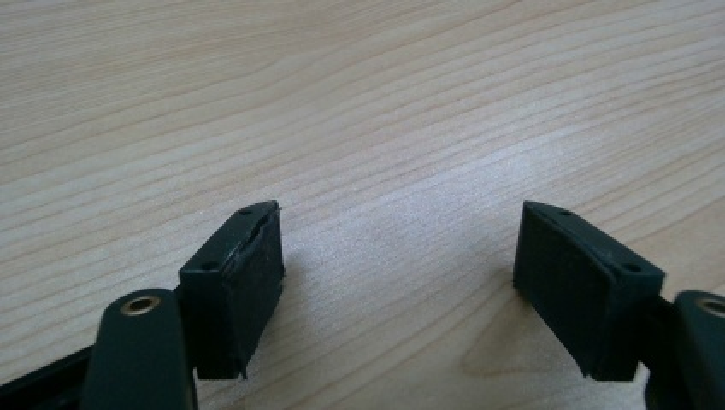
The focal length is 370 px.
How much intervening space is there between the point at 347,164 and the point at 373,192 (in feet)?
0.045

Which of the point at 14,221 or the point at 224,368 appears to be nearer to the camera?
the point at 224,368

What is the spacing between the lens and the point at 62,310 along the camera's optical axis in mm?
102

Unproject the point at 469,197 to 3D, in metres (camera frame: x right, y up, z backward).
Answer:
(0.034, 0.003, -0.119)

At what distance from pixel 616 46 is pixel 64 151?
0.719 feet

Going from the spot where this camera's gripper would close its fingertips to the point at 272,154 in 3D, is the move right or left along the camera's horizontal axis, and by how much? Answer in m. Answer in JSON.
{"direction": "left", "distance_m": 0.041}

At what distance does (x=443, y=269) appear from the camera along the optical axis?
107 millimetres

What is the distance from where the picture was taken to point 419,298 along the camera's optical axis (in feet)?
0.339

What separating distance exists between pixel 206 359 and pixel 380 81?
114mm

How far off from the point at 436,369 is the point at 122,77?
0.158 m

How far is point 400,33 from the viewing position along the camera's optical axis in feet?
0.524

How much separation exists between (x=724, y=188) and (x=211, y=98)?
0.180m

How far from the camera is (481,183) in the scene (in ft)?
0.399

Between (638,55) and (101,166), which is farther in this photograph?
(638,55)

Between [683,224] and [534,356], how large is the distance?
6.7 cm

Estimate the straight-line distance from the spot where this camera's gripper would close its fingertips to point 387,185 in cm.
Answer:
1.6

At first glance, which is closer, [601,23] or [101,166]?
[101,166]

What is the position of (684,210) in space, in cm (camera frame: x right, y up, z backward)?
(10.2, -0.2, -11.6)

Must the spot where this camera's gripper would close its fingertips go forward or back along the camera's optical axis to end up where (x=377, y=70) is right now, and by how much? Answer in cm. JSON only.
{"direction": "forward", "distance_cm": 3.5}

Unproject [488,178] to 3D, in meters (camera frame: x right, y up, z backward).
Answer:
(0.041, 0.009, -0.123)

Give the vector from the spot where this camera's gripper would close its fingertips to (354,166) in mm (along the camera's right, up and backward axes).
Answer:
(-12, 21, -12)

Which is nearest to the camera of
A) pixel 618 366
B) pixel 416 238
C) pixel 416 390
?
pixel 618 366

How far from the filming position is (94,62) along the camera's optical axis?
153 millimetres

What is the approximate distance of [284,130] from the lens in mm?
133

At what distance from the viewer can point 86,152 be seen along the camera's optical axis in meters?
0.129

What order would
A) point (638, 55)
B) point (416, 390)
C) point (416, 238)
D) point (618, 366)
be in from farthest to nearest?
point (638, 55) → point (416, 238) → point (416, 390) → point (618, 366)

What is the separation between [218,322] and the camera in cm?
6.8
